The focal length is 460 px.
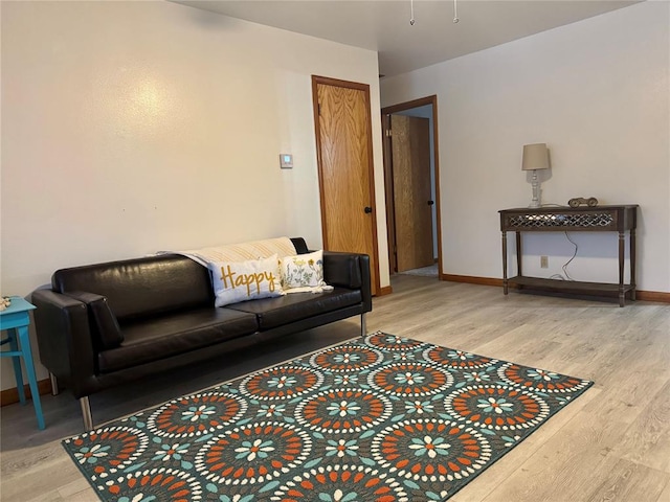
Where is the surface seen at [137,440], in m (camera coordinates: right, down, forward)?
(-0.89, 0.86, 2.07)

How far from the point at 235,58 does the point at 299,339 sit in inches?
87.9

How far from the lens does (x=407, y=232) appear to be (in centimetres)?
614

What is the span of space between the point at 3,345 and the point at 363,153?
3282 millimetres

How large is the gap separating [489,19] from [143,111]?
2896mm

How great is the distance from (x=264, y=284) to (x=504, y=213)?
8.24 ft

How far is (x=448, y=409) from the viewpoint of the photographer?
217cm

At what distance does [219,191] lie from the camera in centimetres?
350

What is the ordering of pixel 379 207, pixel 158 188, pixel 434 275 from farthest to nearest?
pixel 434 275 → pixel 379 207 → pixel 158 188

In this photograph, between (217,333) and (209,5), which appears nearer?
(217,333)

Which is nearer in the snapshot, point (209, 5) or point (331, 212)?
point (209, 5)

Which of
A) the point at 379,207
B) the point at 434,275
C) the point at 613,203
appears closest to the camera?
the point at 613,203

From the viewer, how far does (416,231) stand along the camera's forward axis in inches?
246

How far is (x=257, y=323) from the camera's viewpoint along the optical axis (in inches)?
108

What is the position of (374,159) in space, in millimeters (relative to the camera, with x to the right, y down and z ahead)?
(398, -929, 4629)

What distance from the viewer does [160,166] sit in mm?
3186

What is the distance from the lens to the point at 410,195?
613 cm

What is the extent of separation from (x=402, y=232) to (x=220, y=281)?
3533mm

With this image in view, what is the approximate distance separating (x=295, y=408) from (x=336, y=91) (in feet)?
9.97

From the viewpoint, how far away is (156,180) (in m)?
3.17

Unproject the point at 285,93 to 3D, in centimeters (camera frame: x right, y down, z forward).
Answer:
(-42, -134, 389)

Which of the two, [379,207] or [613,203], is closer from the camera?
[613,203]

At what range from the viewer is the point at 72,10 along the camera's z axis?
2.79 m
